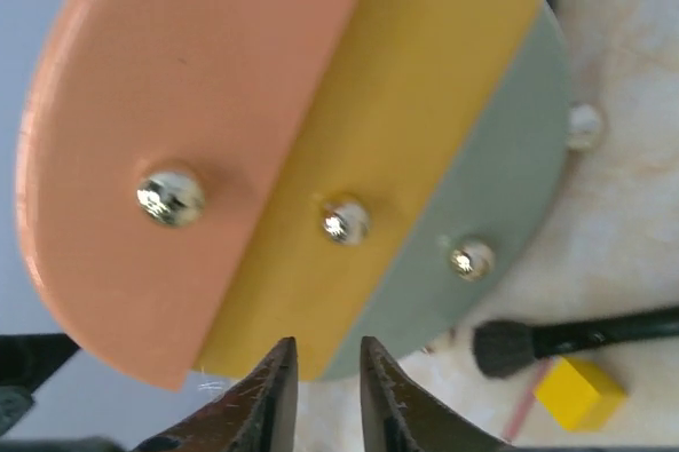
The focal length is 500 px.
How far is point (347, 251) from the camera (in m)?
0.229
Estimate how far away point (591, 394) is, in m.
0.222
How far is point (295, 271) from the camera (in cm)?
22.5
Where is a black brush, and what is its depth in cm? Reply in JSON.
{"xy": [512, 343], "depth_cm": 27.4}
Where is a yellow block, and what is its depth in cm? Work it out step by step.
Position in the image: (576, 391)
Edges: (550, 372), (607, 419)
Size in pixels = √((607 − 550)² + (419 − 372)²) = 74 px
Actual size ≈ 3.4 cm
Distance = focal length × actual size ÷ size in pixels = 500 × 3.4 ÷ 74 = 23.0 cm
